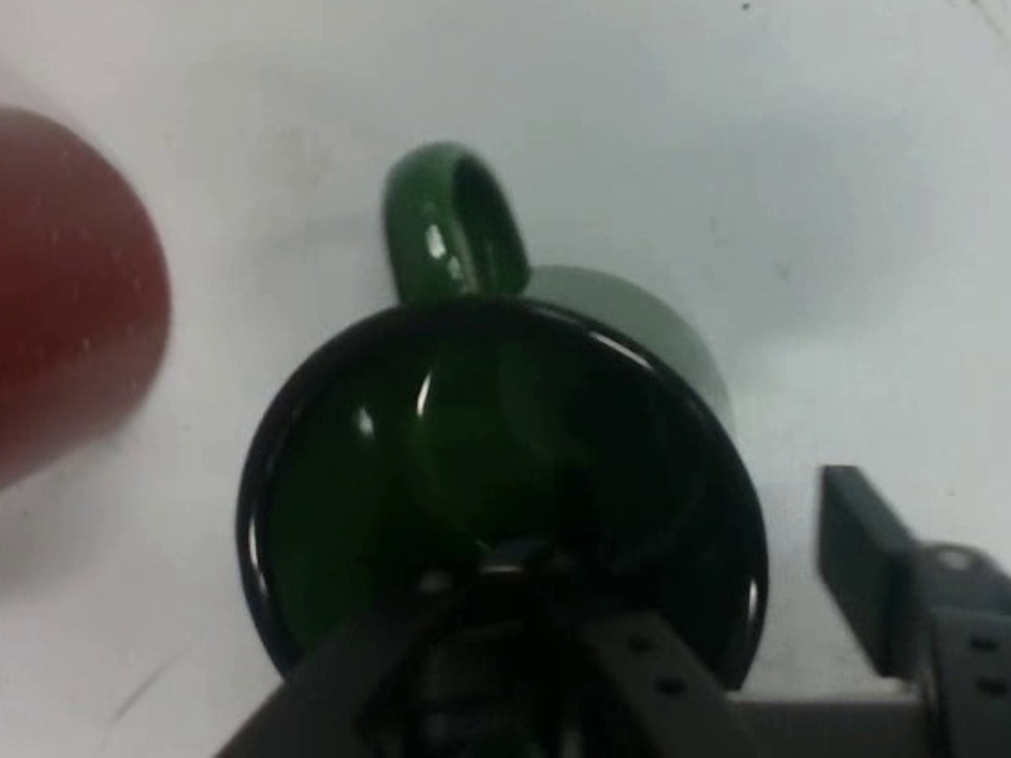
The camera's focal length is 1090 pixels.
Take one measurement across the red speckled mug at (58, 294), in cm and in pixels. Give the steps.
Physical size ≈ 8.2 cm
Edges: (58, 126), (58, 457)
Size in pixels = 457 - 126 = 331 px
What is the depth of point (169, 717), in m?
0.311
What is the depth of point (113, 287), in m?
0.260
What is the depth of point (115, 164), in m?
0.278
